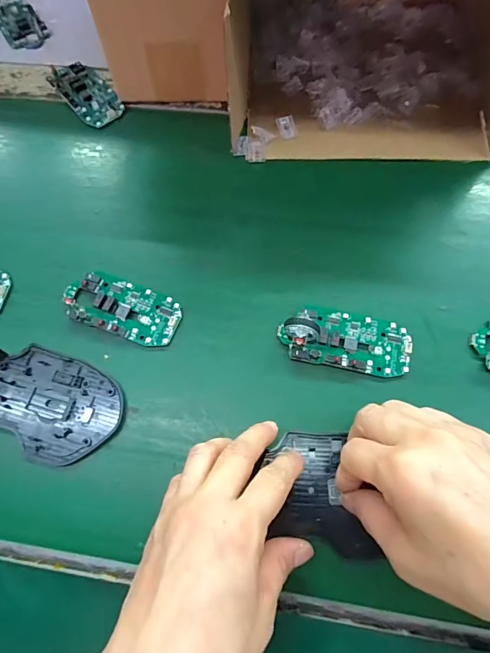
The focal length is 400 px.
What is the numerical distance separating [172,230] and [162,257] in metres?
0.027

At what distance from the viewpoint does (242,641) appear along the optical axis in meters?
0.172

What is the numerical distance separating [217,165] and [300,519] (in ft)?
0.996

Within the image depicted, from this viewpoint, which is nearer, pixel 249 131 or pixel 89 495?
pixel 89 495

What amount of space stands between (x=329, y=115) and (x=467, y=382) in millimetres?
266

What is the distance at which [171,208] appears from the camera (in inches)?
13.92

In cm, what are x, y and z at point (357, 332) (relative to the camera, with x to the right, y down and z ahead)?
(8.7, 0.5, 30.5)

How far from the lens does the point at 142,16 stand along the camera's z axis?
1.118 feet

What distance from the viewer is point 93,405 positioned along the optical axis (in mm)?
298

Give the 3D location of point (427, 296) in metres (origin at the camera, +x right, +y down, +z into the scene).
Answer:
(0.147, -0.025, 0.321)

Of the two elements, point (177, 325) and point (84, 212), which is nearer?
point (177, 325)

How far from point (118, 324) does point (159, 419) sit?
0.271 ft

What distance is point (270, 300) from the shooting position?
1.071 ft

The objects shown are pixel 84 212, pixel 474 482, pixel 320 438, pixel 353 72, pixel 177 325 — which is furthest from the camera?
pixel 353 72

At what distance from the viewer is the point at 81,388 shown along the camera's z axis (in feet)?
0.993

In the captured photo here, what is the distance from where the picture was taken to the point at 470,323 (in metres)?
0.308

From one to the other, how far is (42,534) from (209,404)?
5.73 inches

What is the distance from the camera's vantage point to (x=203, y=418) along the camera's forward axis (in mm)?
292

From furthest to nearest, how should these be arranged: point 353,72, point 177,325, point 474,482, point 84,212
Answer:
point 353,72 → point 84,212 → point 177,325 → point 474,482

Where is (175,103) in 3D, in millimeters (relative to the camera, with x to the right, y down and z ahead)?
(-69, -224, 399)

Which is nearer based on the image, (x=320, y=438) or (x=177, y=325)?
(x=320, y=438)

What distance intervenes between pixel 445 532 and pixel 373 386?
0.131m

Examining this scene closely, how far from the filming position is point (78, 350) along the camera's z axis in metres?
0.314
